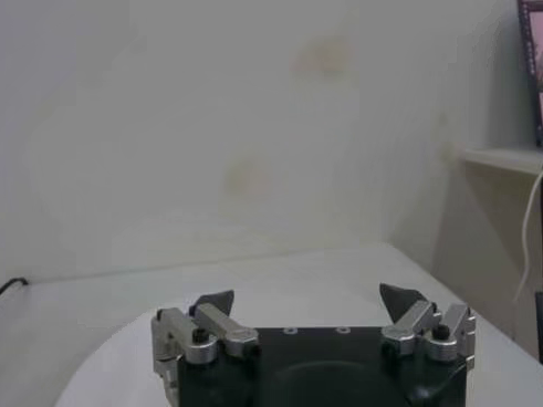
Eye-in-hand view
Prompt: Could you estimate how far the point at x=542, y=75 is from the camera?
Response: 55.6 cm.

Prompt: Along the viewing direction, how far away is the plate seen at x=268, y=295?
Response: 50.1 cm.

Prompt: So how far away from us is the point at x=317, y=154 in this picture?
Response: 60.9 cm.

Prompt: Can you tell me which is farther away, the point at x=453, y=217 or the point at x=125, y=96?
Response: The point at x=453, y=217.

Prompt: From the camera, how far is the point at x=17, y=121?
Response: 55.0 cm.

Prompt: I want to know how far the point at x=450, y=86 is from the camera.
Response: 60.6 cm.

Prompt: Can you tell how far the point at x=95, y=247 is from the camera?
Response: 60.5 cm.

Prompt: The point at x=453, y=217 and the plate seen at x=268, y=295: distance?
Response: 39.3 cm.

